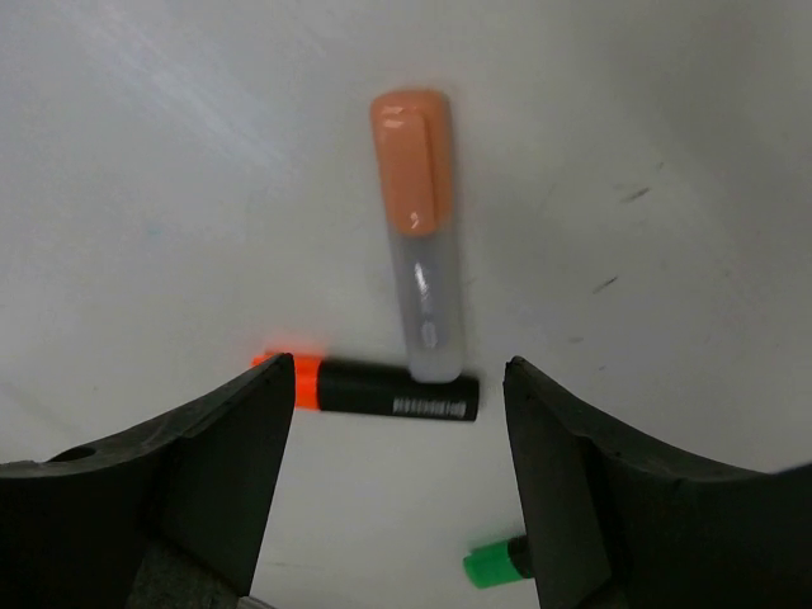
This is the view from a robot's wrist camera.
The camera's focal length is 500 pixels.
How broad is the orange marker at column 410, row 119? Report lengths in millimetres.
24 mm.
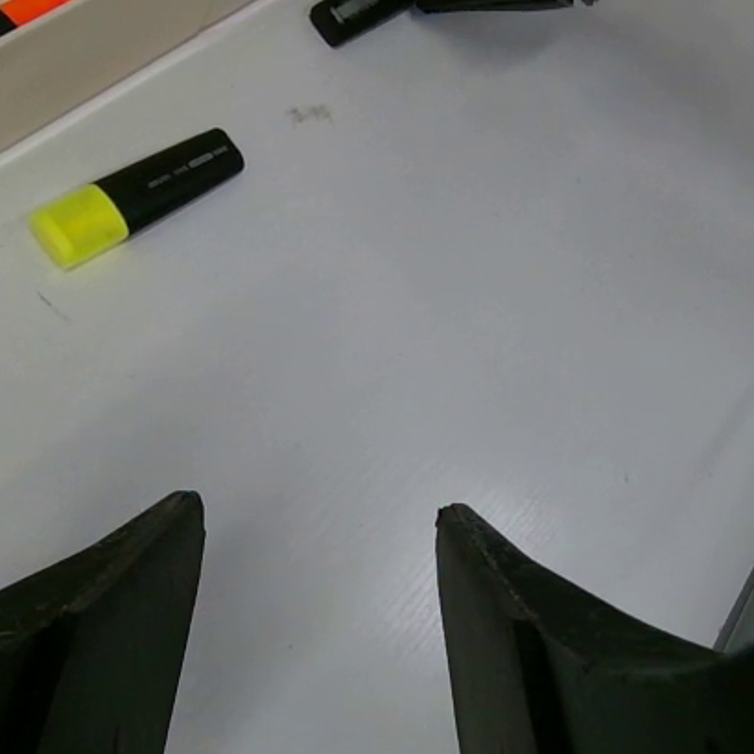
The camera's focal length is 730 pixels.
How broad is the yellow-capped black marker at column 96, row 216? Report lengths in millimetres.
26 mm.
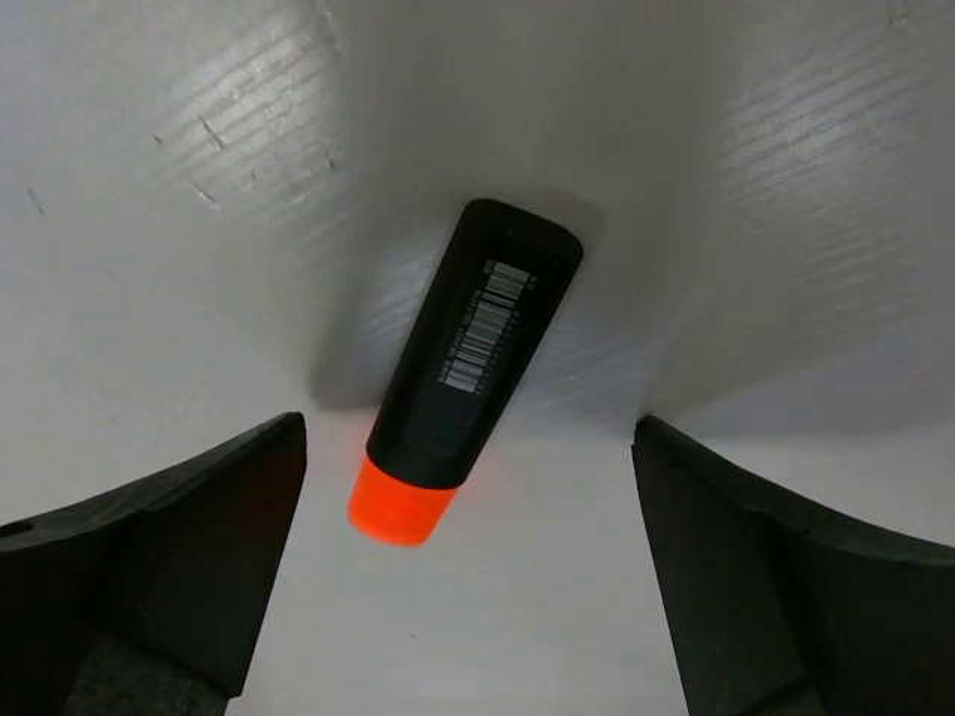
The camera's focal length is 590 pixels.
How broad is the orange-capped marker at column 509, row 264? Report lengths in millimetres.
25 mm.
